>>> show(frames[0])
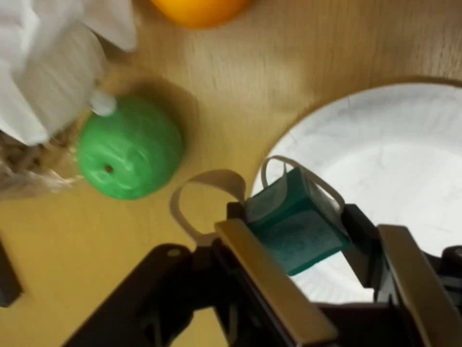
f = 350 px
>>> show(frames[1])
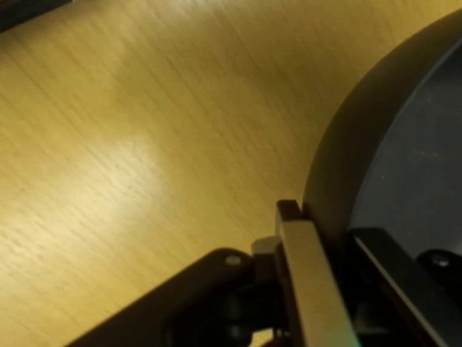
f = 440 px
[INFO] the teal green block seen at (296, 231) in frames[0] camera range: 142 mm.
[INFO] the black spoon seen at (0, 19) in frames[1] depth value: 168 mm.
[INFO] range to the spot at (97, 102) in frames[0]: 259 mm.
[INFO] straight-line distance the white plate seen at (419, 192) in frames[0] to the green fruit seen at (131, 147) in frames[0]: 218 mm.
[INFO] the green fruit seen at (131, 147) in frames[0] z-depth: 262 mm.
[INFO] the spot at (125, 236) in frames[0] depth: 396 mm.
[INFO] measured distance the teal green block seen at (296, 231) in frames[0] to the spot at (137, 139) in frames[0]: 162 mm.
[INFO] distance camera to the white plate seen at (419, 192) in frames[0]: 265 mm.
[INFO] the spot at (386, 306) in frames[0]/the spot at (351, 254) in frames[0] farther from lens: The spot at (351, 254) in frames[0].
